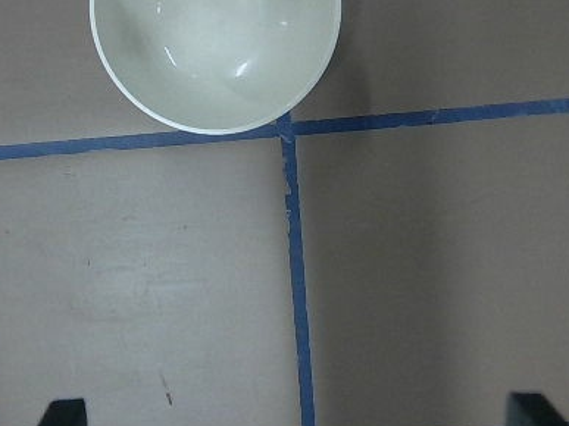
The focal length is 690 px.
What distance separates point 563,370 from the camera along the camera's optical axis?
527 millimetres

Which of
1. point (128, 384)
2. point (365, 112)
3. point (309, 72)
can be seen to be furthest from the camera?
point (128, 384)

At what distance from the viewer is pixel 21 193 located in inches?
19.00

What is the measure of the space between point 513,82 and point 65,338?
14.52 inches

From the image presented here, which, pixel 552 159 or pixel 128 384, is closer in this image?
pixel 552 159

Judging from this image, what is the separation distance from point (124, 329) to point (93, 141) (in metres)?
0.141

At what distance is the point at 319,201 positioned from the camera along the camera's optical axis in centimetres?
49.1

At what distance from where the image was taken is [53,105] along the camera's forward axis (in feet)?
1.542

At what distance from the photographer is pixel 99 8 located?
16.41 inches

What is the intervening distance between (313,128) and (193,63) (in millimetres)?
95

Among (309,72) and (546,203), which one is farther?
(546,203)

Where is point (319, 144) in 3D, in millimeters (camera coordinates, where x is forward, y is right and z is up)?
(482, 25, 48)

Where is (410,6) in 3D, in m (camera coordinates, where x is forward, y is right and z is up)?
(0.460, 0.085, 0.139)

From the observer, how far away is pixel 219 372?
0.519 m

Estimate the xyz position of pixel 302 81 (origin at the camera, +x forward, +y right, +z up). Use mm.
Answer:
(443, 11, 85)

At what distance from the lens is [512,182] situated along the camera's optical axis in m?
0.490

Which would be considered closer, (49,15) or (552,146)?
(49,15)

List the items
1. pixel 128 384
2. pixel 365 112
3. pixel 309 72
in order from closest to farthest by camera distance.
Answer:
pixel 309 72, pixel 365 112, pixel 128 384

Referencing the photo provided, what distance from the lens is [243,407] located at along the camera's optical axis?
526 mm

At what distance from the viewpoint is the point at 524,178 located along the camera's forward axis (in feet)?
1.607

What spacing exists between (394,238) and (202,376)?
17.5 cm

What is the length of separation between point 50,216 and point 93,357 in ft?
0.364

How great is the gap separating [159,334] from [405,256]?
18.8cm
